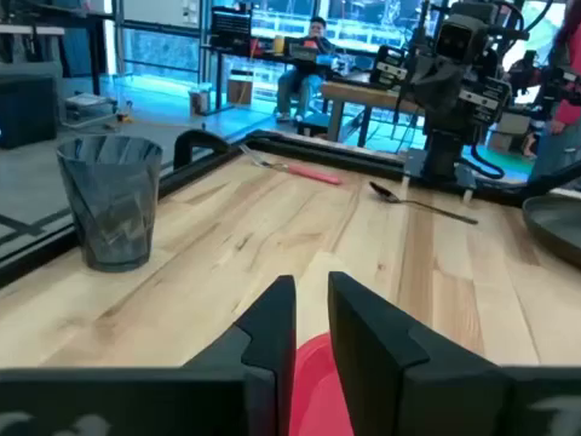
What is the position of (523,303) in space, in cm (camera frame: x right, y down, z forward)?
(25.6, 9.4, 43.9)

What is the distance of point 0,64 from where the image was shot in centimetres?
318.4

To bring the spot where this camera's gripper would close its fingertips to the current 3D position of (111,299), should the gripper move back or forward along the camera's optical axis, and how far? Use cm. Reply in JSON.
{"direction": "forward", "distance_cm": 23.0}

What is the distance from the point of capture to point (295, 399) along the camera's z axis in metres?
0.271

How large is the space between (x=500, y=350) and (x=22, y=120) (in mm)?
3758

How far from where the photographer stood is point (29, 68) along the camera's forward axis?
3.356 metres

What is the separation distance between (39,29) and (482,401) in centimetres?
437.5

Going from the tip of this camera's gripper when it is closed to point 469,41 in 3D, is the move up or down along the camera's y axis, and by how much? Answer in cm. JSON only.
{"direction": "up", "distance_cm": 25.1}

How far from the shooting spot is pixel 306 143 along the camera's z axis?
856 millimetres

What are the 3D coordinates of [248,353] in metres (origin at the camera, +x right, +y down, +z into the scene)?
(-0.007, 0.022, 0.063)

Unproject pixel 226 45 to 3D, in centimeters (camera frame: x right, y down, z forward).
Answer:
(-73.9, -199.0, 450.7)

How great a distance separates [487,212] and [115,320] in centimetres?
61.1

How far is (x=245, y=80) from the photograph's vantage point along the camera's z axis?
5.115 metres

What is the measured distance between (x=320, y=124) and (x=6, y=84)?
8.170 feet

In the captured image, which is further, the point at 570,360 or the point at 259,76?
the point at 259,76

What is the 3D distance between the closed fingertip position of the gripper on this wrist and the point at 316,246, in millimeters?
378

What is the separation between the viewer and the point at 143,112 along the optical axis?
14.250ft

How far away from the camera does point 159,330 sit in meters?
0.316

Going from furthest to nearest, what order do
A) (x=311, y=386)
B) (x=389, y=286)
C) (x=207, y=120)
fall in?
(x=207, y=120)
(x=389, y=286)
(x=311, y=386)

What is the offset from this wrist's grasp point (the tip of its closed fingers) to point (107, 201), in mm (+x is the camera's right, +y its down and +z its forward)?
(-169, -35, 232)

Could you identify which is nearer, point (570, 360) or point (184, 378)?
point (184, 378)

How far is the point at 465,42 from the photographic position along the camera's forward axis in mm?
528

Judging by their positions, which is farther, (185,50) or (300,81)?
(185,50)

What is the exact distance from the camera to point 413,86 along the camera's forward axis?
52.0 cm

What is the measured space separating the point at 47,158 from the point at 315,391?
335.7cm

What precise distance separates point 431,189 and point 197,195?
43.6 cm

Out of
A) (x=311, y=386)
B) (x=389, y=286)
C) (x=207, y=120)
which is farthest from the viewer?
(x=207, y=120)
